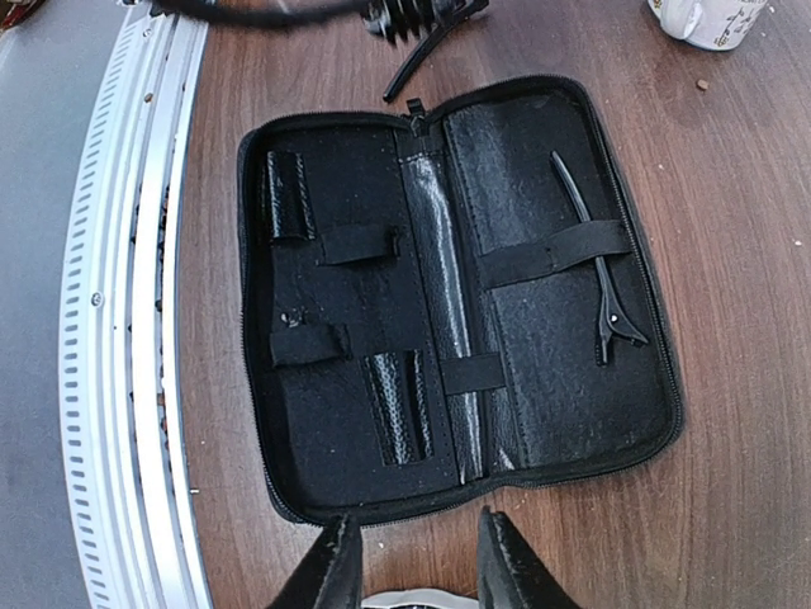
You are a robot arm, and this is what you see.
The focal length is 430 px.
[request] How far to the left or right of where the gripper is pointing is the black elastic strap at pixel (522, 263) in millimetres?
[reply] Right 54 millimeters.
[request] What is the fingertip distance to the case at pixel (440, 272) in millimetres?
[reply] 149 millimeters.
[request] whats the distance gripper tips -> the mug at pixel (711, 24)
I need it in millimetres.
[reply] 345 millimeters.
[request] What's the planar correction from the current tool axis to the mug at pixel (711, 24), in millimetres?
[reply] Right 208 millimeters, then up 182 millimeters.
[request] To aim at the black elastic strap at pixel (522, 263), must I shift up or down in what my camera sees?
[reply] Up.
